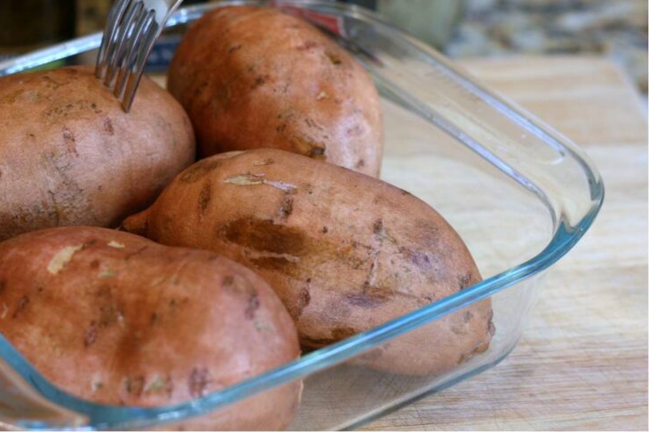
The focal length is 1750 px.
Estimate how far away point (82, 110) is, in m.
0.646
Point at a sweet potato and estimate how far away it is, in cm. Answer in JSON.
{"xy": [329, 249], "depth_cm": 60.2}
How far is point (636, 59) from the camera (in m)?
0.959
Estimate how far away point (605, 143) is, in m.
0.808
